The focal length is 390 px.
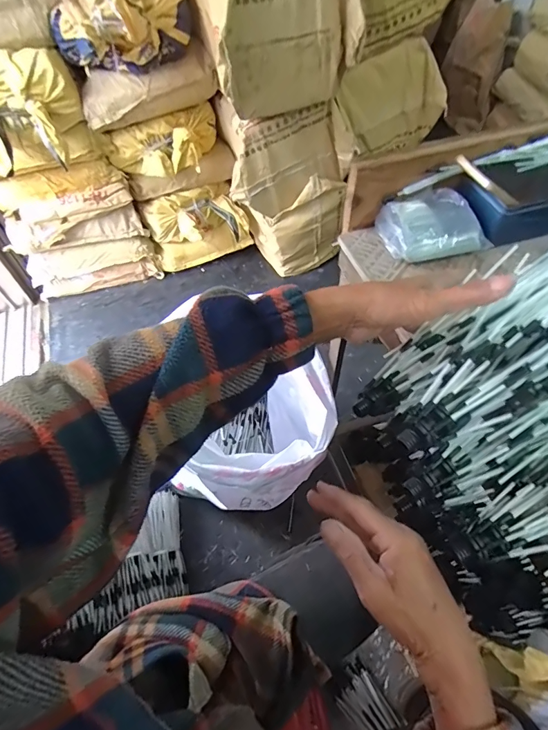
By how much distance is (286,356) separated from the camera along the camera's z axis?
0.295 m

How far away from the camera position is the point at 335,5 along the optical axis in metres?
0.973

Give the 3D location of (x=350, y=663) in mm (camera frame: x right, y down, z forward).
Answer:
(180, 703, 919)

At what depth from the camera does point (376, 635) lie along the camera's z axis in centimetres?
96.1

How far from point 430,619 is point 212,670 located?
27.5cm

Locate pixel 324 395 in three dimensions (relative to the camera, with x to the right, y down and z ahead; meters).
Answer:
(0.098, 0.059, 0.768)

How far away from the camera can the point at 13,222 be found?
1418mm

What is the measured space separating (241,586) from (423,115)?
5.288 feet

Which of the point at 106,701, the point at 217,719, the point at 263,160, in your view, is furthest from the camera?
the point at 263,160

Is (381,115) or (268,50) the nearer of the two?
(268,50)

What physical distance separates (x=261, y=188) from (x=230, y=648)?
1333 millimetres

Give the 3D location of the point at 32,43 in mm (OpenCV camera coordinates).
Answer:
(-685, -913, 1112)

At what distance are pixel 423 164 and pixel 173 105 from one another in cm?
110.0

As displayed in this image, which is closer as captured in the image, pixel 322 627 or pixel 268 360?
pixel 268 360

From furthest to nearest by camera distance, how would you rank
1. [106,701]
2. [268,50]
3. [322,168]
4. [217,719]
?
1. [322,168]
2. [268,50]
3. [217,719]
4. [106,701]

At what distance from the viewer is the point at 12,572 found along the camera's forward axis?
193mm

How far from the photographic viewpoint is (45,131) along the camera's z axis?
114.5cm

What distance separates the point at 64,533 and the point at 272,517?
972 mm

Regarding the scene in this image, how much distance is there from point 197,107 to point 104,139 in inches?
13.04

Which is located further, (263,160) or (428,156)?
(263,160)

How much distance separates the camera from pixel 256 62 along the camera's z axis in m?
0.998

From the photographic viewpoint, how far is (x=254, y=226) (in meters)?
1.599

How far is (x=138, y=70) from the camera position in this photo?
1.143m
